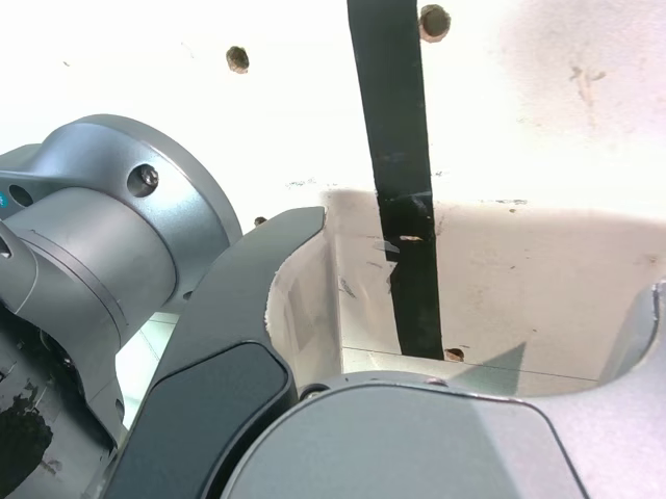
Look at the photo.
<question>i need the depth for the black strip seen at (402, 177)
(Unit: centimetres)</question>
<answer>14.4 cm.</answer>
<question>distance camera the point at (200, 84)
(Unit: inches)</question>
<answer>5.9 in.</answer>
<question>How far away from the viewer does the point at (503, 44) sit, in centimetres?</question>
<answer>11.1 cm.</answer>
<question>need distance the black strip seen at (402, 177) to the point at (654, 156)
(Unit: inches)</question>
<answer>2.9 in.</answer>
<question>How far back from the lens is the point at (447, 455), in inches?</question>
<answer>2.0 in.</answer>
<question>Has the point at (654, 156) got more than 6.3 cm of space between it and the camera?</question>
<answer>Yes.</answer>
